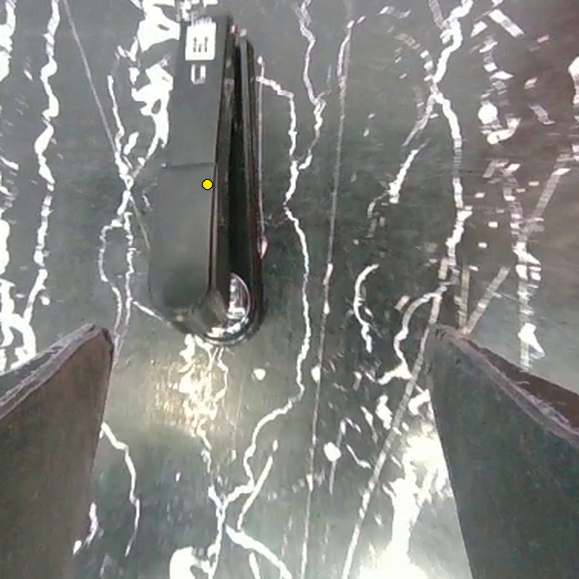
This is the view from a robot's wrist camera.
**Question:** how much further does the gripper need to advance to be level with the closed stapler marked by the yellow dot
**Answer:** approximately 0.096 m

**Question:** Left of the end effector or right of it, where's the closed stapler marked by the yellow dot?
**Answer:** left

